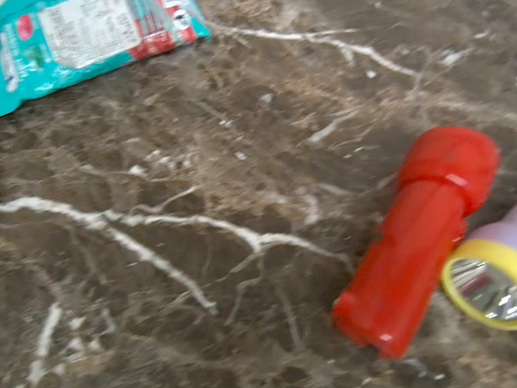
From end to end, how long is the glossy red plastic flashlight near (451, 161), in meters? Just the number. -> 0.122
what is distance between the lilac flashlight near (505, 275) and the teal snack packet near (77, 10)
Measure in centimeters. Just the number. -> 30.1
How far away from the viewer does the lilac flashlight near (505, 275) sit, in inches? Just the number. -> 6.2
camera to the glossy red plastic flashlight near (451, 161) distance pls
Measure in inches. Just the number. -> 6.7
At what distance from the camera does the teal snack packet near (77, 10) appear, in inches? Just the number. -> 8.8
